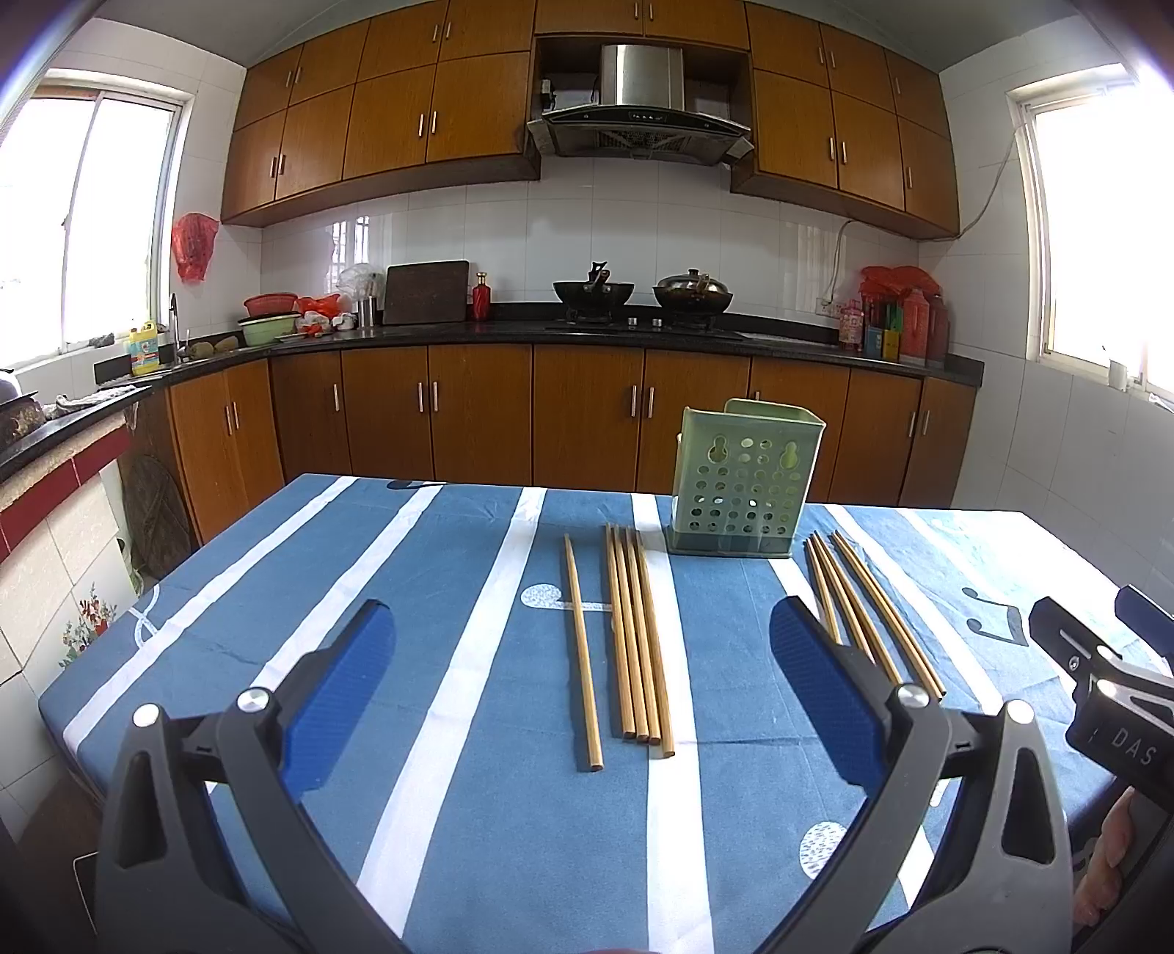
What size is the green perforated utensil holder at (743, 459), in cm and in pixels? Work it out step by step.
True size ≈ 15.6 cm
Edges: (737, 556), (755, 400)
Size in pixels = √((755 - 737)² + (556 - 400)²) = 157 px
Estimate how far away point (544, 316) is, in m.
1.968
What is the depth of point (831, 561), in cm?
40.9
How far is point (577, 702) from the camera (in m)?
0.254
